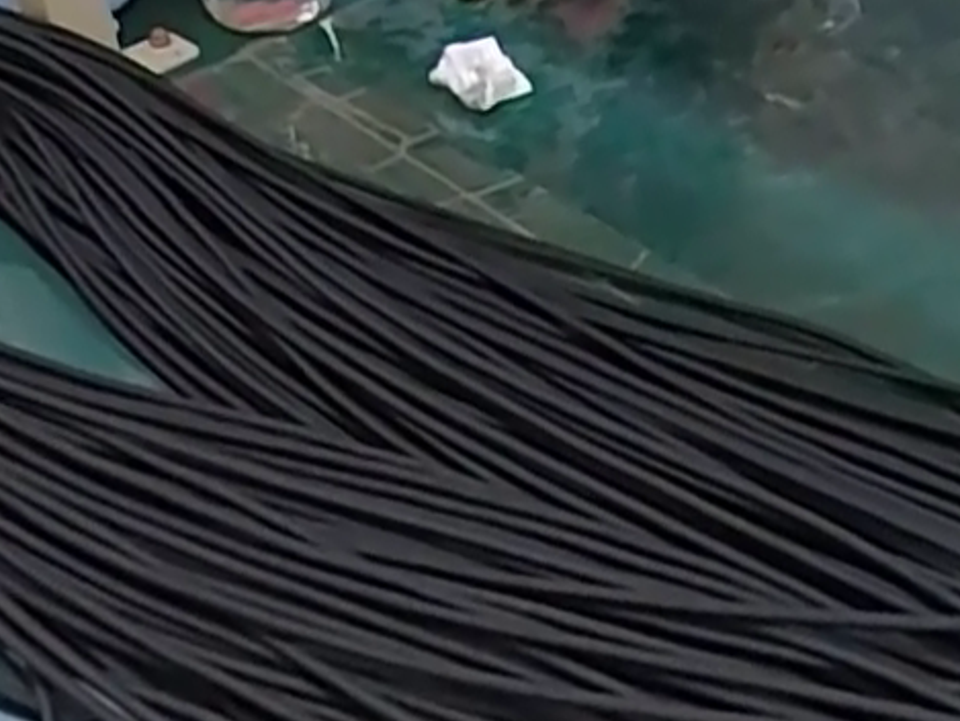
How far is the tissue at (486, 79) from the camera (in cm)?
59.8
